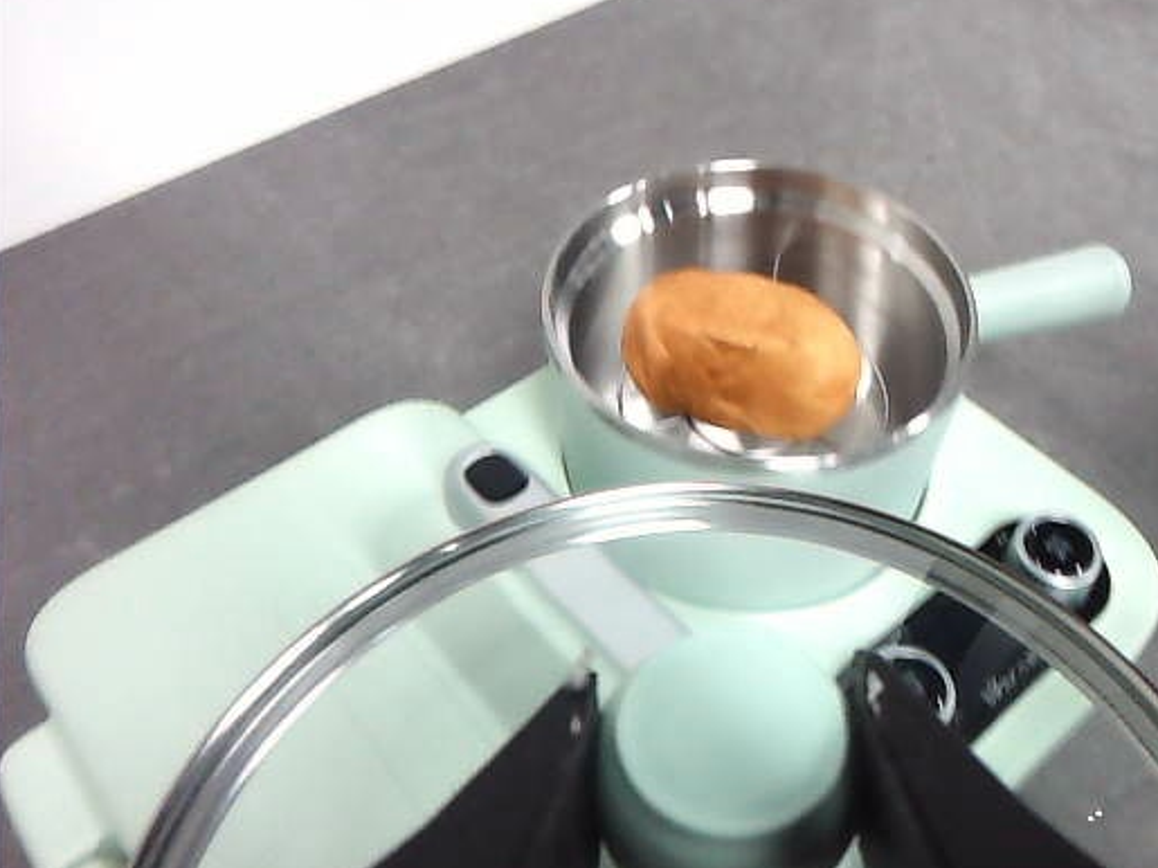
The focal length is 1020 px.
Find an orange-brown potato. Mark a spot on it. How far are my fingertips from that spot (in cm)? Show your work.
Where the fingertips would meet: pixel (735, 698), depth ~ 12.3 cm
Orange-brown potato: pixel (743, 356), depth ~ 36.2 cm
Forward = object depth - fingertip depth = 36.2 - 12.3 = 23.9 cm
Right of the fingertips ~ 0.5 cm
Down from the fingertips ~ -6.4 cm
Straight-line distance = sqrt(forward**2 + right**2 + down**2) = sqrt(23.9**2 + 0.5**2 + (-6.4)**2) = 24.7 cm
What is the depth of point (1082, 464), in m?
0.507
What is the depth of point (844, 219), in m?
0.401
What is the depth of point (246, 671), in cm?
32.8
